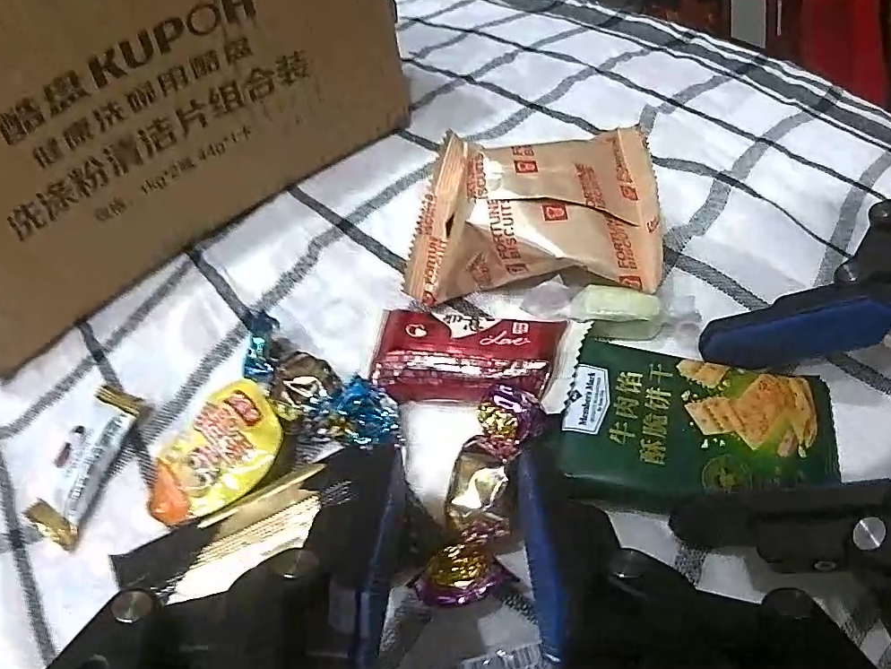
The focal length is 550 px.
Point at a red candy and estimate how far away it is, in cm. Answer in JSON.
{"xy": [448, 352], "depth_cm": 14.8}
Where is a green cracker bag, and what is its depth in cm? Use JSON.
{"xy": [653, 430], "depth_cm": 13.2}
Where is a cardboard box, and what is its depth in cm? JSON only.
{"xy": [179, 45], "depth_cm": 16.2}
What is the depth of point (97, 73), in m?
0.146
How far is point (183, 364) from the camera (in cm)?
17.7
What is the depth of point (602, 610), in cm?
7.0
